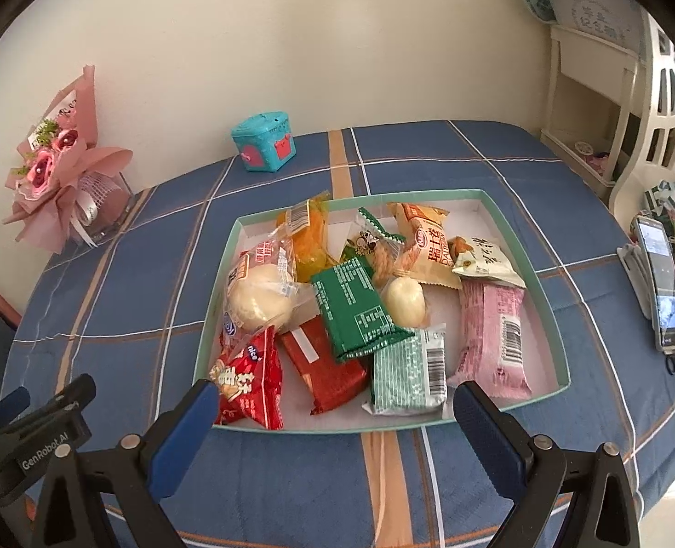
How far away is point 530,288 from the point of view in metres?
0.215

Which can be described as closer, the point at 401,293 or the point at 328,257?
the point at 401,293

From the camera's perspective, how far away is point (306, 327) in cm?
21.9

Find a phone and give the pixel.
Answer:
(662, 287)

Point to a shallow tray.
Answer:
[554, 338]

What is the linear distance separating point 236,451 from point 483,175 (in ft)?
1.465

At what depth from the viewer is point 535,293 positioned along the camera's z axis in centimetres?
20.7

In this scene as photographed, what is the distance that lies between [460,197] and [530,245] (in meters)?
0.099

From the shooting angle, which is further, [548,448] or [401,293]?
[401,293]

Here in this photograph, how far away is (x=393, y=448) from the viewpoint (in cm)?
17.3

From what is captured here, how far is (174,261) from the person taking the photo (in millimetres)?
342

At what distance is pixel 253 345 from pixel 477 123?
59.3cm

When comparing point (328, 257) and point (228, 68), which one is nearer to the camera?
point (328, 257)

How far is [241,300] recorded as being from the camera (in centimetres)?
19.2

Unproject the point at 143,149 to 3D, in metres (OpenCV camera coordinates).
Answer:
(-0.422, -0.285, 0.470)

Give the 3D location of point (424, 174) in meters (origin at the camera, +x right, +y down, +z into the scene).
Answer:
(0.121, -0.140, 0.366)

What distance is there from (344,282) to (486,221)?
19.7 centimetres

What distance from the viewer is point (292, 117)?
487 mm

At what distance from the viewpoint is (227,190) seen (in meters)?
0.425
